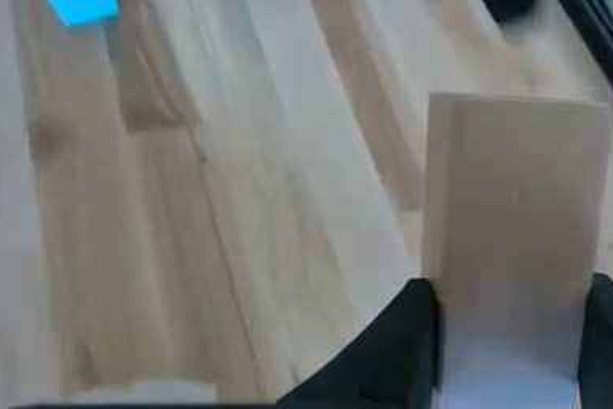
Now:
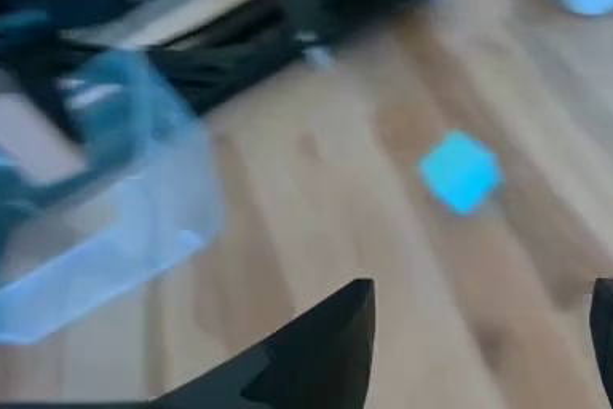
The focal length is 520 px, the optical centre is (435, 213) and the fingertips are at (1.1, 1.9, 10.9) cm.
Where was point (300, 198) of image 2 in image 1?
out of view
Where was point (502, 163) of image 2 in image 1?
out of view
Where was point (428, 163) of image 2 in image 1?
out of view
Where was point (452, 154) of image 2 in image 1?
out of view
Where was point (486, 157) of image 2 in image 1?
out of view
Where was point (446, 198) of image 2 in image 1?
[50, 1]
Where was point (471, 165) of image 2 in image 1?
out of view
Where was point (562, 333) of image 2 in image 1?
[123, 150]
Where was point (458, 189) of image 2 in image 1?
out of view
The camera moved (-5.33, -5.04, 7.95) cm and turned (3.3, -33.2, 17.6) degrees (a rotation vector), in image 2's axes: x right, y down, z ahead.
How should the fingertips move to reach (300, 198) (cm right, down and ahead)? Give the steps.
Same point in image 1: out of view, so can't triangulate
Estimated depth ≈ 35.1 cm
Right of the camera = (x - centre x) · depth / focal length = (300 - 435) · 35.1 / 520 = -9.1 cm
Down from the camera = (y - centre y) · depth / focal length = (198 - 213) · 35.1 / 520 = -1.0 cm
From the fingertips = (right, down, depth) - fingertips = (-9.1, -1.0, 35.1) - (1.1, 1.9, 10.9) = (-10.2, -2.9, 24.2) cm
Between the fingers? no
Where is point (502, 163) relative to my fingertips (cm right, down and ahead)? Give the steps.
Same point in image 1: out of view, so can't triangulate
Estimated depth ≈ 31.3 cm
Right of the camera = (x - centre x) · depth / focal length = (502 - 435) · 31.3 / 520 = 4.0 cm
Down from the camera = (y - centre y) · depth / focal length = (163 - 213) · 31.3 / 520 = -3.0 cm
From the fingertips = (right, down, depth) - fingertips = (4.0, -3.0, 31.3) - (1.1, 1.9, 10.9) = (2.9, -4.9, 20.4) cm
Between the fingers? no
